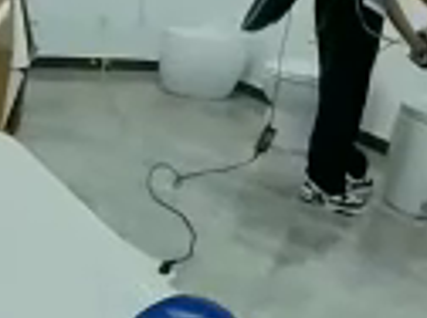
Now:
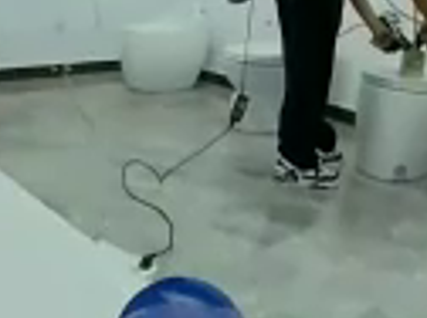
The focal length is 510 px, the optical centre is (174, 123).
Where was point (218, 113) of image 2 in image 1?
[251, 127]
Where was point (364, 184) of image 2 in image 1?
[389, 216]
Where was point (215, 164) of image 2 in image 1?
[243, 177]
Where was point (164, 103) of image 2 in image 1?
[198, 109]
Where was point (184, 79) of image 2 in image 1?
[221, 88]
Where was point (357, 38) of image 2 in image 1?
[395, 59]
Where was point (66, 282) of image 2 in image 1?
[102, 288]
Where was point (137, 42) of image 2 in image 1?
[177, 45]
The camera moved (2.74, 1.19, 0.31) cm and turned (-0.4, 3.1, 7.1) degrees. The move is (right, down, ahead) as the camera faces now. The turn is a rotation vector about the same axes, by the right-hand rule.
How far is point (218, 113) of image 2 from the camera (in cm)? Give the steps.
In image 1: (251, 127)
Lens distortion: small
Corrected for the turn = (251, 127) rotated by (0.4, -3.1, -7.1) degrees = (223, 116)
Shift in x = 223 - 218 = 5 px, too small to triangulate
Depth by eye ≈ 313.5 cm
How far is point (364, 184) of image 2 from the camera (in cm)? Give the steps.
In image 1: (389, 216)
Lens distortion: too large to triangulate
Depth by eye ≈ 220.8 cm
